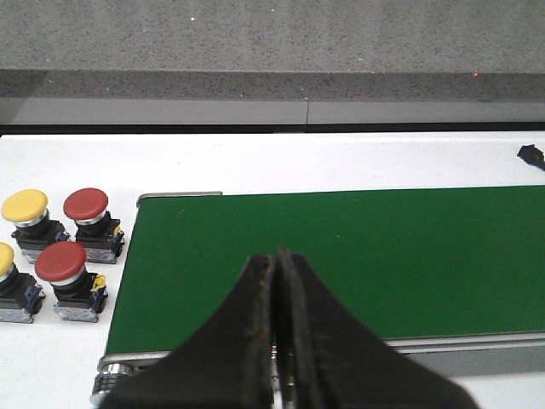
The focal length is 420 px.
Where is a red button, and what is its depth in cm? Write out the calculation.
Position in the image: (85, 205)
Edges: (63, 204), (107, 204)
Span in the image = 107 - 63 = 44 px
Real span ≈ 3.8 cm
Distance = focal length × real span / span in the image = 420 × 3.8 / 44 = 36.3 cm
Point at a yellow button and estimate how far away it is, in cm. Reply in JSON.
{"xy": [25, 205], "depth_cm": 37.3}
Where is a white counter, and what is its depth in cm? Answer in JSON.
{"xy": [50, 366], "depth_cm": 34.4}
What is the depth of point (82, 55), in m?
0.53
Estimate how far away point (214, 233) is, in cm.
36.5
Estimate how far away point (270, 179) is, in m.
0.52
